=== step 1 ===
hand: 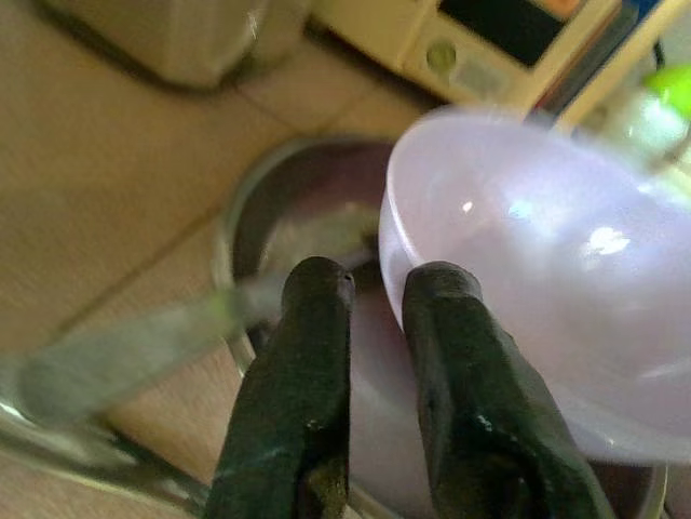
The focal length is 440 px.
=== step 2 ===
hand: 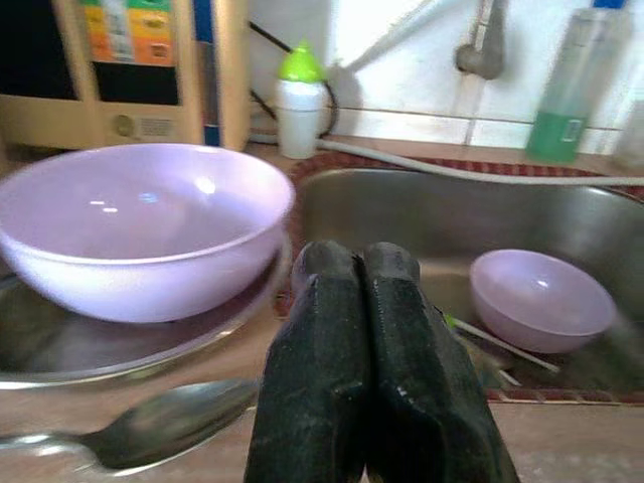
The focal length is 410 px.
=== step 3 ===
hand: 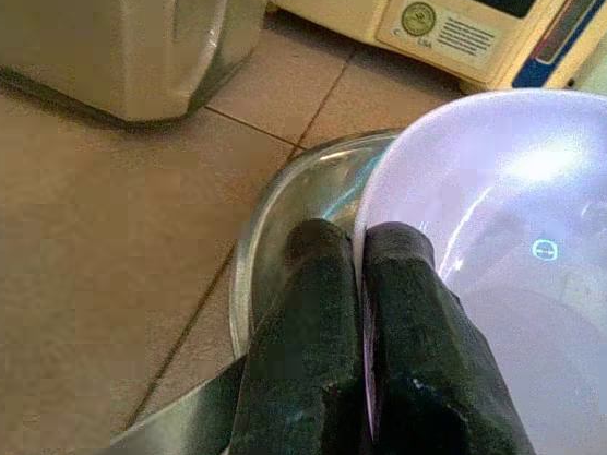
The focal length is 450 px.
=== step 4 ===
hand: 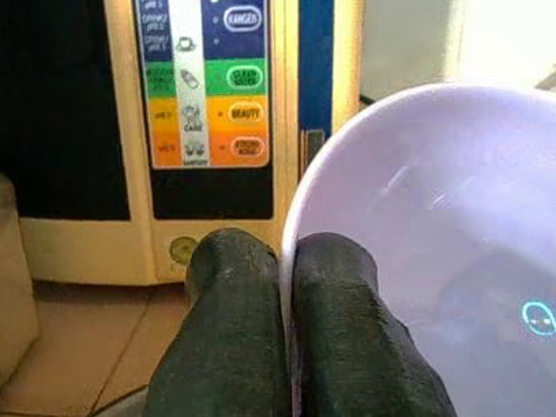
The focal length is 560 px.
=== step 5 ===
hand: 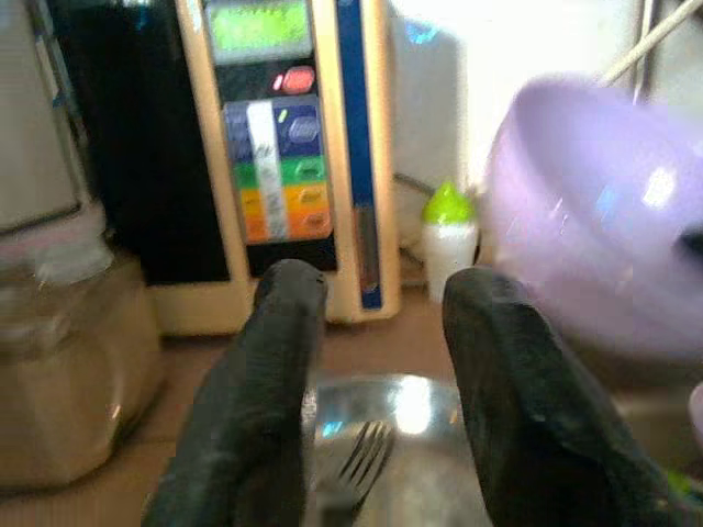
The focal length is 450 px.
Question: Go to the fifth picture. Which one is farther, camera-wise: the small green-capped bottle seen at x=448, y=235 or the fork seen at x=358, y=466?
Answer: The small green-capped bottle

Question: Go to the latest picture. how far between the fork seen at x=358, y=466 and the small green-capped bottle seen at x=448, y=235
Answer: 22.7 cm

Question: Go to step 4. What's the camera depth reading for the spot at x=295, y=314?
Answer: 8.2 cm

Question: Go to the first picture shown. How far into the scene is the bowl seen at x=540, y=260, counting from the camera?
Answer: 19.8 cm

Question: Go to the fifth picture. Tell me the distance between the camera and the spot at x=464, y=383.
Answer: 8.4 cm

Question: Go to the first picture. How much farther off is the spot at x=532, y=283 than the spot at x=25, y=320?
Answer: 6.6 cm

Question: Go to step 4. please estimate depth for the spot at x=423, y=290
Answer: 16.1 cm

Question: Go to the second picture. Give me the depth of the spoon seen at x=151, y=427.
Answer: 15.7 cm

